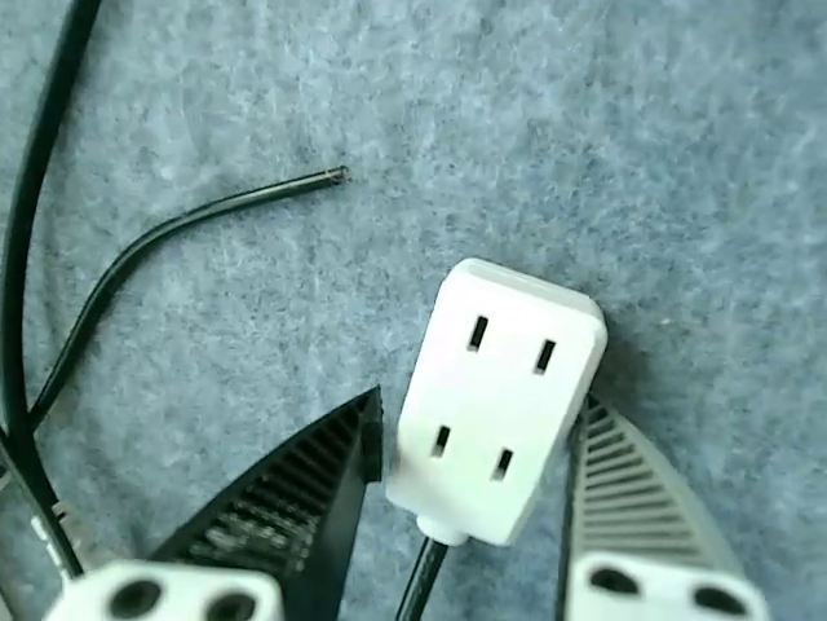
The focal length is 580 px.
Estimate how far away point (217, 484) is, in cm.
14.6
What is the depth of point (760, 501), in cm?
11.6
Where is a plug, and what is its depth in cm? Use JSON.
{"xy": [514, 342], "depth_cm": 10.2}
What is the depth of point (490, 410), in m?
0.106
